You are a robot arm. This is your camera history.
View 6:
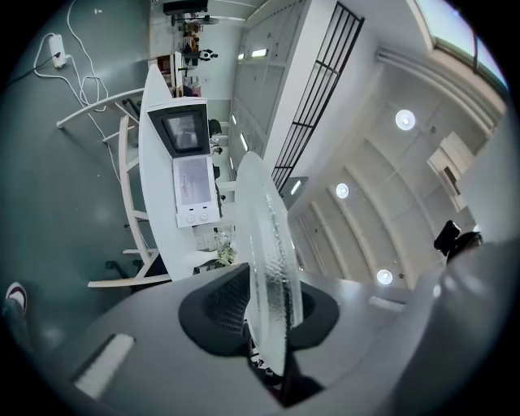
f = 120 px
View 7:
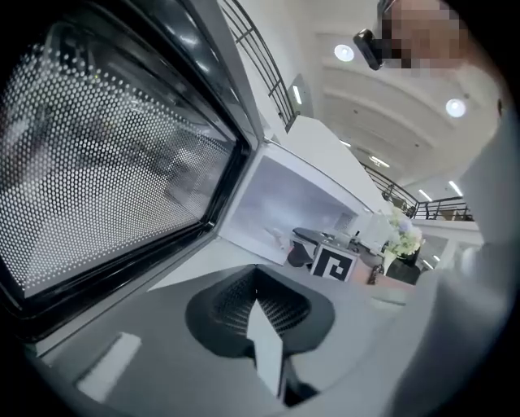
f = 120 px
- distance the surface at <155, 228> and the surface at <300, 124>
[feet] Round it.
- 14 ft
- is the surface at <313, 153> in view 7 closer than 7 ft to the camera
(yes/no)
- no
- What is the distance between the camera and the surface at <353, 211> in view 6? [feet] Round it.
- 12 ft
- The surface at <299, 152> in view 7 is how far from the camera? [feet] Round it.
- 10 ft
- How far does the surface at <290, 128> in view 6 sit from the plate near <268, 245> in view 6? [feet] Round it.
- 11 ft
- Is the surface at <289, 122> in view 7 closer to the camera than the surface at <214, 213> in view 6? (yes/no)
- no
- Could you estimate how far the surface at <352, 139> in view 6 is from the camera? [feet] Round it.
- 10 ft
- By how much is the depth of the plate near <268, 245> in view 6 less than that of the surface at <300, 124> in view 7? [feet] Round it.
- 10 ft
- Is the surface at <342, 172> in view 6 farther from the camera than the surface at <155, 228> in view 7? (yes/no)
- yes
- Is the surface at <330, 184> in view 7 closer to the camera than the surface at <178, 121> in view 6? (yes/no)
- yes
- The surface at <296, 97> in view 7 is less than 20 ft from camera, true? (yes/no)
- yes
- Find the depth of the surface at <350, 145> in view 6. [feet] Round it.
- 11 ft
